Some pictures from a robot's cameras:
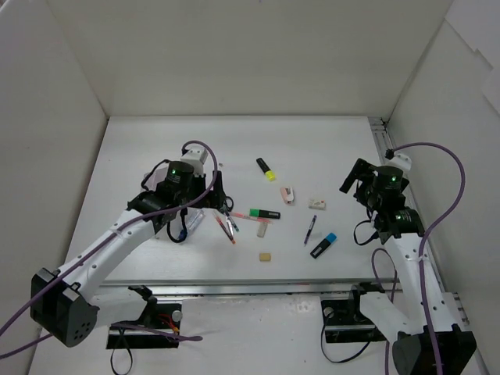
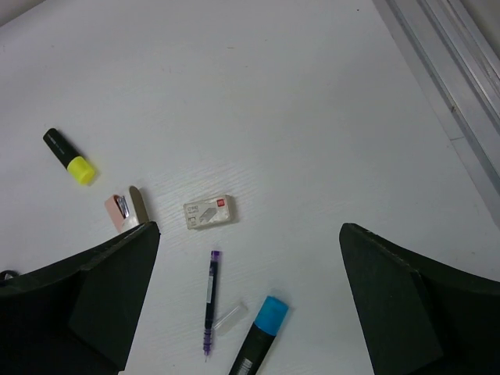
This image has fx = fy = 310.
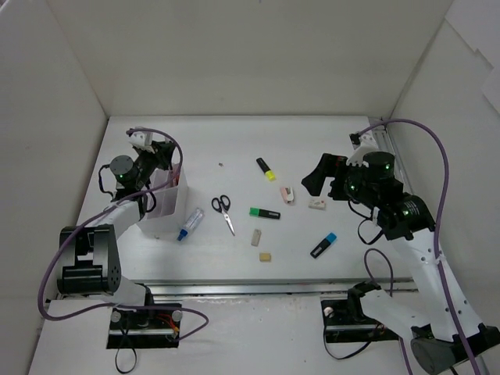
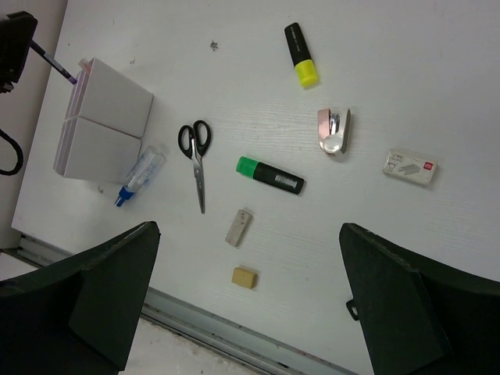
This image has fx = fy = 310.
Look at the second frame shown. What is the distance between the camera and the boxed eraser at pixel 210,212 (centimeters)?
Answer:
35.3
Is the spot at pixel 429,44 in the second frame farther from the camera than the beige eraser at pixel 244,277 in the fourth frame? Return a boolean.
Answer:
False
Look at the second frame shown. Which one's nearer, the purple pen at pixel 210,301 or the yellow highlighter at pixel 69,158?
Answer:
purple pen
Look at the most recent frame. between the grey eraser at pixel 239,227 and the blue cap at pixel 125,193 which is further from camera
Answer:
blue cap
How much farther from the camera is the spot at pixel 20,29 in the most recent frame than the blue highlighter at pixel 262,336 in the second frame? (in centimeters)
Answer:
7.1
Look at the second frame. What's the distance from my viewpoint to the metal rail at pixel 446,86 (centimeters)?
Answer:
34.5
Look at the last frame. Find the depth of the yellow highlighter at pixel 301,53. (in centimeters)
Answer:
44.8
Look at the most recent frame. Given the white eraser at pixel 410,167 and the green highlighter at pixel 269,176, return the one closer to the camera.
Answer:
white eraser
